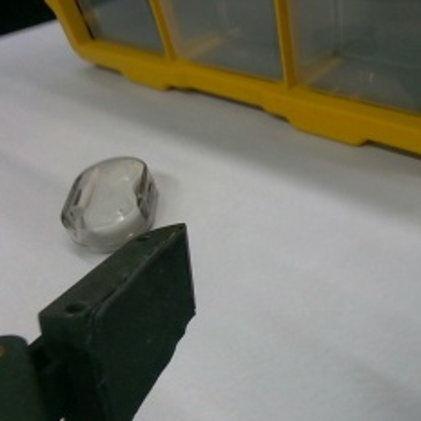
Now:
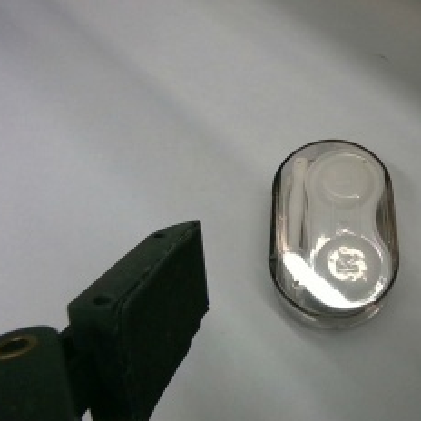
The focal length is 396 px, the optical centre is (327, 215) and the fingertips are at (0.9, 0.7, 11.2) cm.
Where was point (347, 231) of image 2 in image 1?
[116, 196]
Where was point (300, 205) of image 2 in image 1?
[89, 190]
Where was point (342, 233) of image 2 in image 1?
[113, 197]
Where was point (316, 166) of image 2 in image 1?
[104, 170]
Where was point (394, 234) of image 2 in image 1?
[148, 195]
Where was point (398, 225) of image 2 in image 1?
[165, 200]
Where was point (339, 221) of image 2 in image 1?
[112, 193]
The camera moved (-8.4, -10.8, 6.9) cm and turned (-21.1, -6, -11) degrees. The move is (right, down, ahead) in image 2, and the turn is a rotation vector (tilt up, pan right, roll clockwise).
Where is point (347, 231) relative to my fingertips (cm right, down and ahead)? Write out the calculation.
Match in image 1: (116, 196)
Lens distortion: small
With the camera's turn undone = (116, 196) rotated by (21.1, 6, 11) degrees = (170, 5)
Parallax in y = 5 - 231 = -226 px
Pixels from centre = 5 - 215 = -210 px
Depth = (focal length · move down - pixels from centre · move ahead) / parallax = (396 · (-10.8) - (-210) · 6.9) / (-226) = (-4276.8 - (-1449)) / (-226) = -2827.8 / (-226) = 12.5 cm
Right of the camera = (x - centre x) · depth / focal length = (347 - 327) · 12.5 / 396 = 0.6 cm
Down from the camera = (y - centre y) · depth / focal length = (231 - 215) · 12.5 / 396 = 0.5 cm
From the fingertips = (right, down, depth) - fingertips = (0.6, 0.5, 12.5) - (0.9, 0.7, 11.2) = (-0.3, -0.2, 1.3) cm
Between the fingers? maybe
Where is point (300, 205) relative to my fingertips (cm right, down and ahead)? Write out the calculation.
Match in image 1: (89, 190)
Lens distortion: small
With the camera's turn undone = (89, 190) rotated by (21.1, 6, 11) degrees = (143, -6)
Parallax in y = -6 - 205 = -211 px
Pixels from centre = -6 - 215 = -221 px
Depth = (focal length · move down - pixels from centre · move ahead) / parallax = (396 · (-10.8) - (-221) · 6.9) / (-211) = (-4276.8 - (-1524.9)) / (-211) = -2751.9 / (-211) = 13.0 cm
Right of the camera = (x - centre x) · depth / focal length = (300 - 327) · 13.0 / 396 = -0.9 cm
Down from the camera = (y - centre y) · depth / focal length = (205 - 215) · 13.0 / 396 = -0.3 cm
From the fingertips = (right, down, depth) - fingertips = (-0.9, -0.3, 13.0) - (0.9, 0.7, 11.2) = (-1.8, -1.0, 1.8) cm
Between the fingers? no
